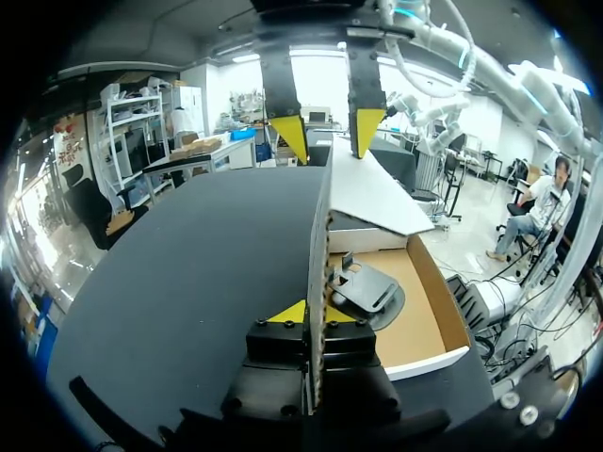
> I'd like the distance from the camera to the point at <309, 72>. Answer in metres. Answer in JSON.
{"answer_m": 3.291}
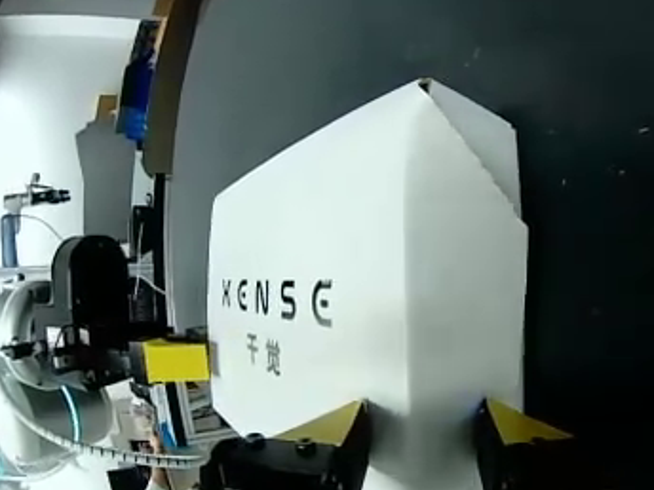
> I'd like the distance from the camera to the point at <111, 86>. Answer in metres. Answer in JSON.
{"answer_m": 3.018}
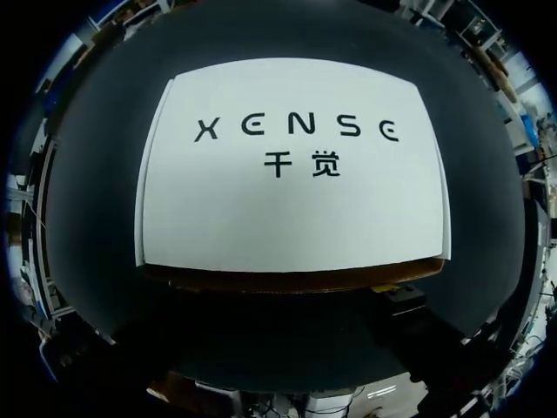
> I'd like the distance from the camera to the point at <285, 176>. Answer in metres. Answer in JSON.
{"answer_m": 0.071}
